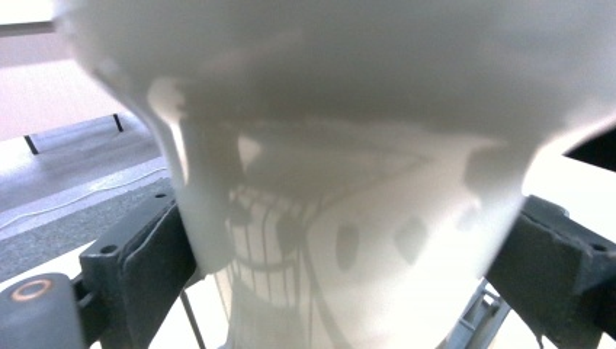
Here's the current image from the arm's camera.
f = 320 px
Looking at the spot at [141, 223] and the spot at [37, 66], the one further back is the spot at [37, 66].
For the spot at [517, 287] versus the spot at [92, 85], closer to the camera is the spot at [517, 287].
In camera coordinates, the spot at [98, 112] has a depth of 123.0 cm.
In this image, the depth of the spot at [25, 229] is roughly 119.0 cm.
The spot at [37, 66] lies at a distance from the spot at [92, 85] of about 16.3 cm.
Going straight from the spot at [517, 287] to the spot at [25, 229] covers 159.4 cm.
